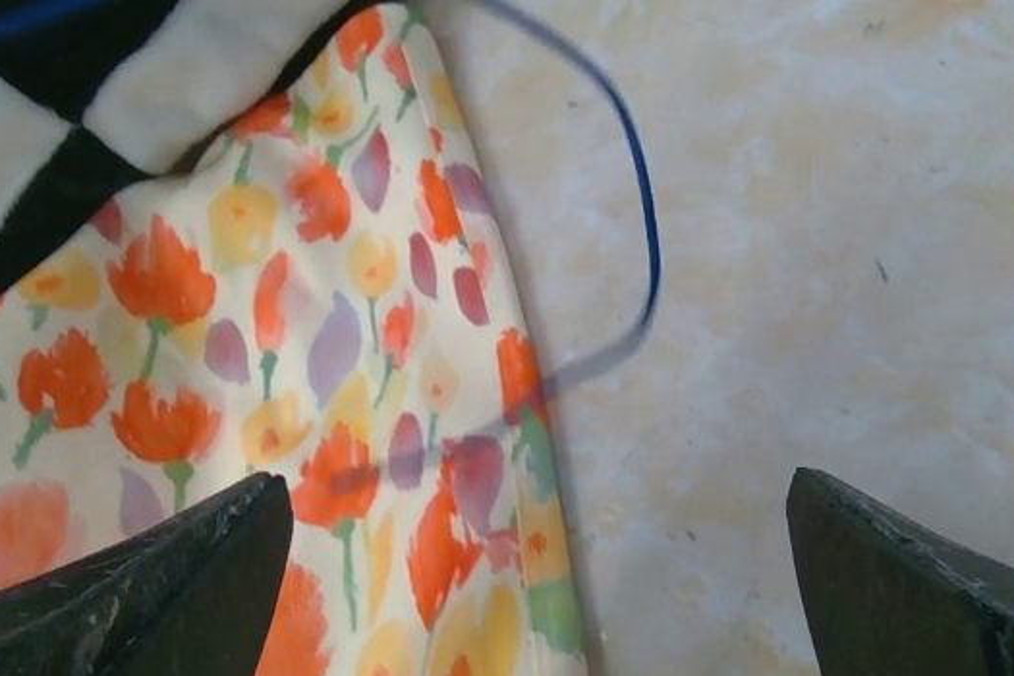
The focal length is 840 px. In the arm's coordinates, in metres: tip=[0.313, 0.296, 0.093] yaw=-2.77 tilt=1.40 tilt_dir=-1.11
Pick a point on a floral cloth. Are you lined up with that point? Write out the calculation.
Floral cloth: pixel (269, 321)
Where the gripper would land if lowered vertically: (682, 594)
Offset right in the image ≈ -0.140 m
Offset up in the image ≈ 0.109 m
Image right, in the arm's axes = (cos(yaw), sin(yaw)) = (cos(-2.77), sin(-2.77)) = (-0.932, -0.363)
Image up, in the arm's axes = (-sin(yaw), cos(yaw)) = (0.363, -0.932)
Move = offset right × image right + offset up × image up = -0.140 × (-0.932, -0.363) + 0.109 × (0.363, -0.932) = (0.170, -0.051) m
Goal = tip + move = (0.313, 0.296) + (0.170, -0.051) = (0.483, 0.245) m
Distance to move = √(0.170² + (-0.051)²) = 0.177 m
Lined up (within 0.02 m)? 0.177 ≥ 0.02, so no
